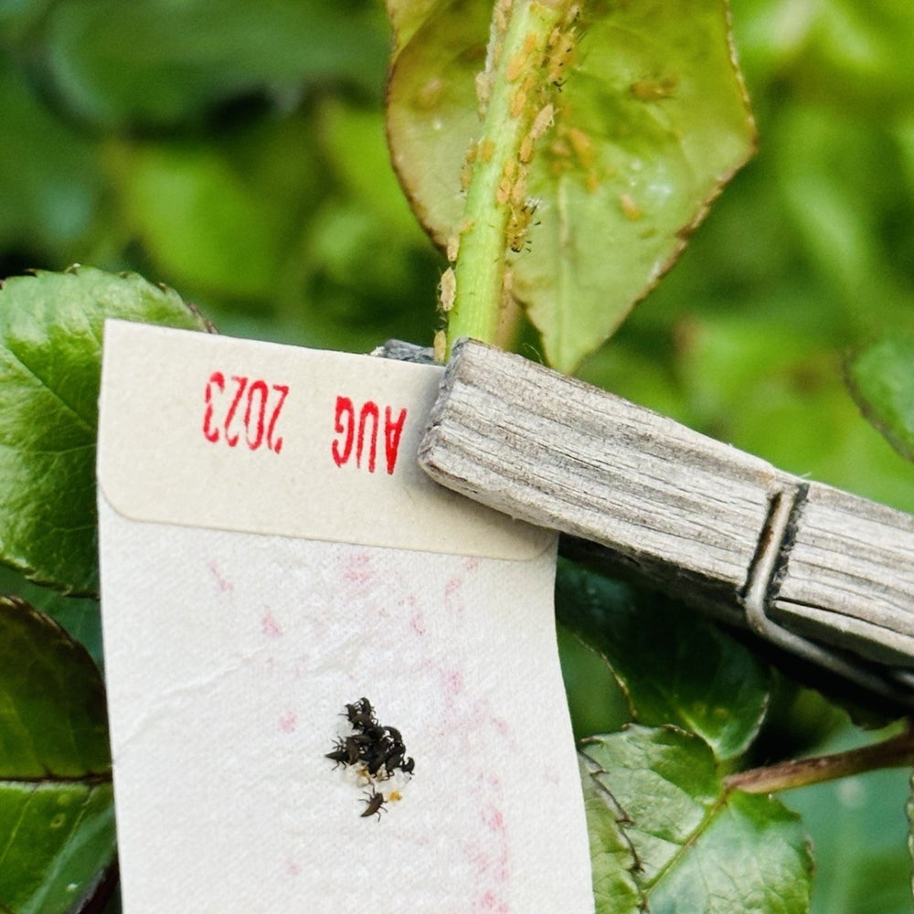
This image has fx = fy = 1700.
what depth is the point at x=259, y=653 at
11.0 centimetres.

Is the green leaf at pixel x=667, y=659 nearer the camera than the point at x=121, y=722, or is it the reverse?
The point at x=121, y=722.

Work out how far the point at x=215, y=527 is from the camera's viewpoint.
11.1 centimetres.

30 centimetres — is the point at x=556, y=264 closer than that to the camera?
Yes.

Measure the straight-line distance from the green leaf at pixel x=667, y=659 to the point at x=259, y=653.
3.9 centimetres.

